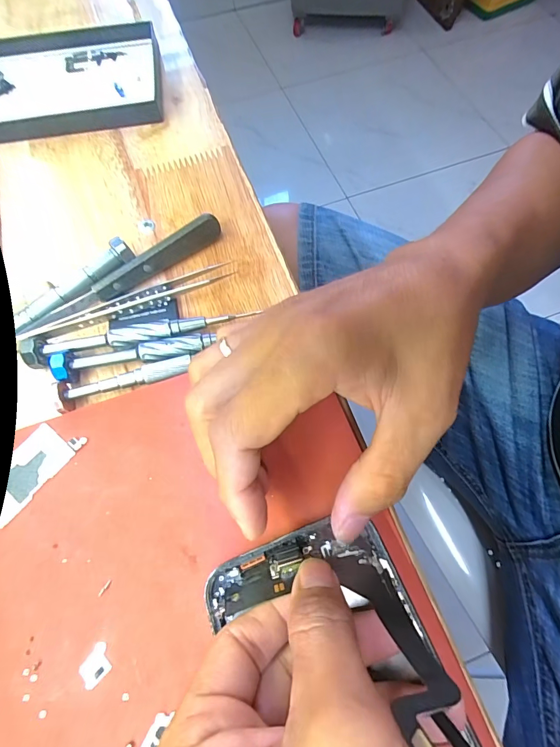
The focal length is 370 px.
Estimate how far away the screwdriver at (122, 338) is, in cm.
20.3
